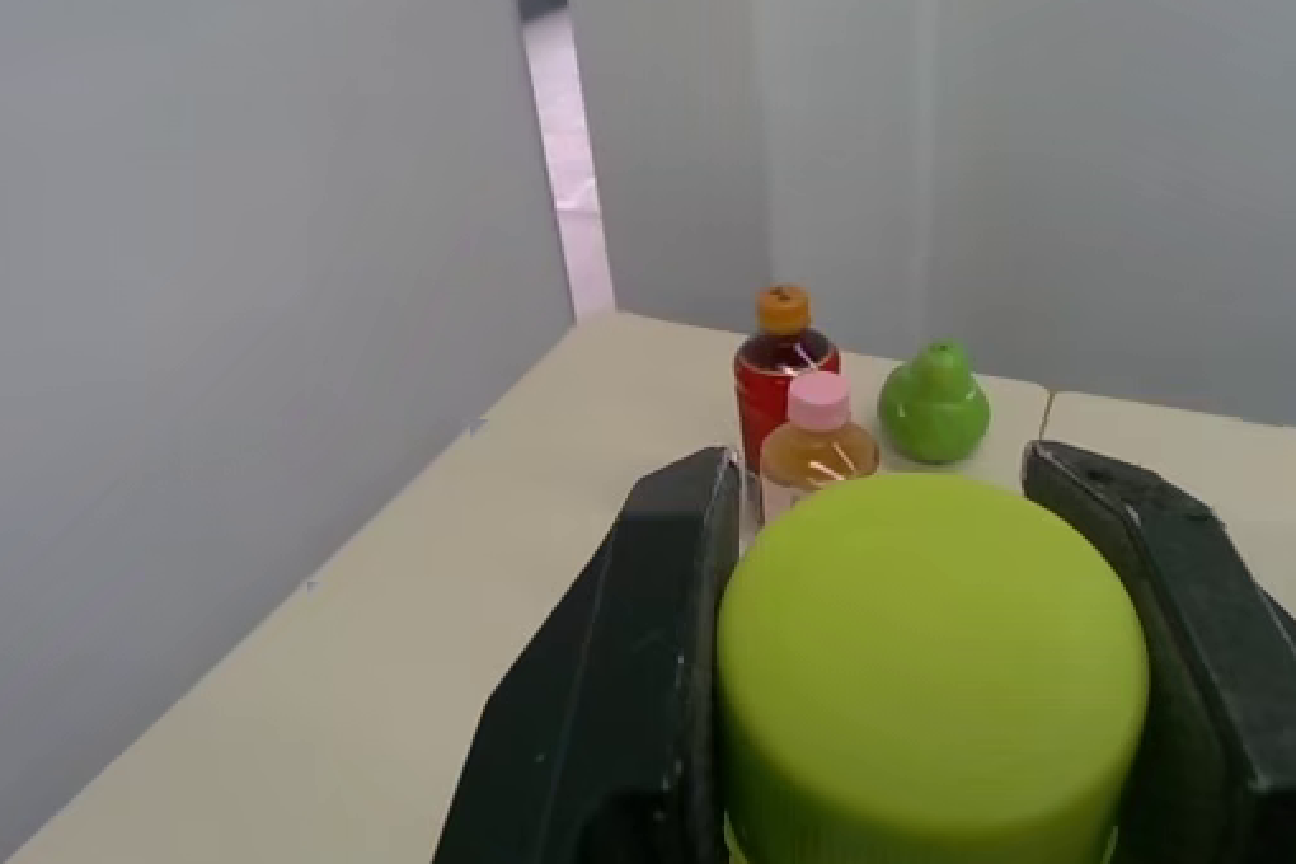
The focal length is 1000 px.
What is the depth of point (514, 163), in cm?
93.9
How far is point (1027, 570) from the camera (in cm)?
7.4
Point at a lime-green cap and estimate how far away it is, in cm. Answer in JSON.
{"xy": [931, 707], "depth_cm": 6.6}
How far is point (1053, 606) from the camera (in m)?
0.071
